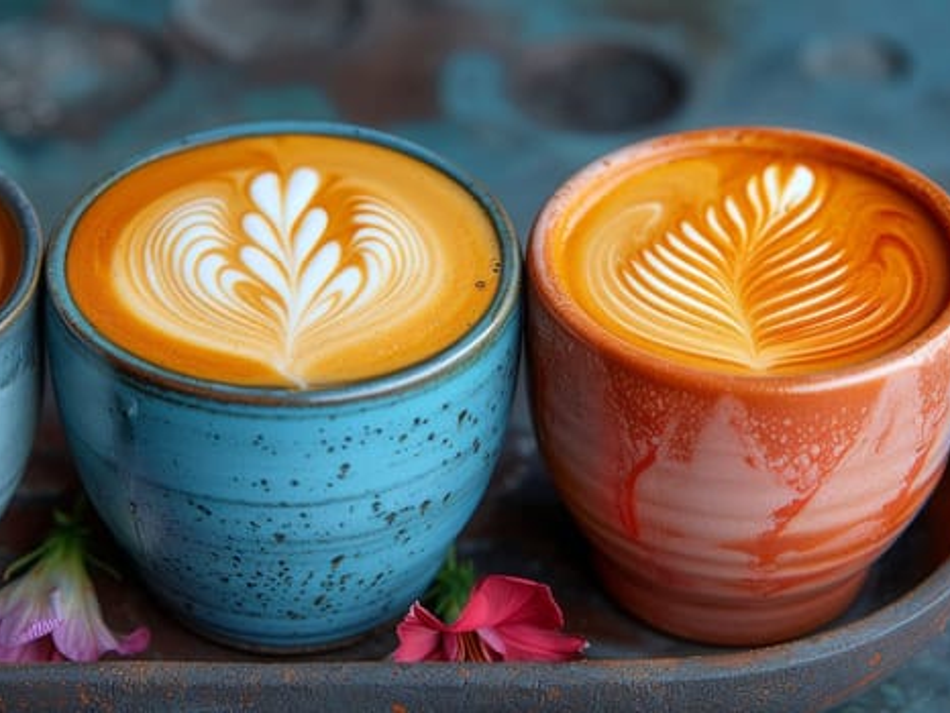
As the crow flies, the ceramic cup at (x=284, y=371) to the cup rim at (x=292, y=394) is 11 mm.
As the crow flies, the light blue ceramic cup at (x=286, y=457) to the point at (x=488, y=561) is 92 mm.
As the crow flies, the orange ceramic cup at (x=747, y=369) to the point at (x=783, y=337) is 13 mm.
As the crow flies, the point at (x=433, y=343) to the point at (x=730, y=180) is 87 mm.
The distance between the lens and the cup rim at (x=292, y=394) is 496 mm.
From the lens, the ceramic cup at (x=284, y=371) is about 507 mm away.
